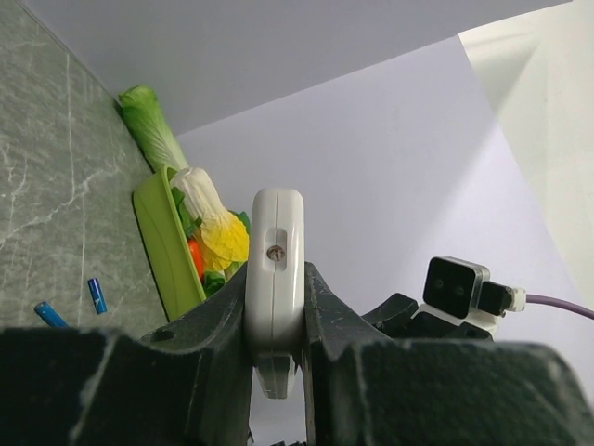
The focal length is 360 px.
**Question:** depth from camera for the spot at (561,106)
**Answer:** Its depth is about 98.5 centimeters.

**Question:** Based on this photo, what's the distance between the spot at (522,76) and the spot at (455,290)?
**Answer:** 99.9 centimeters

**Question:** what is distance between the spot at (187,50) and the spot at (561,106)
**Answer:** It comes to 98.0 centimeters.

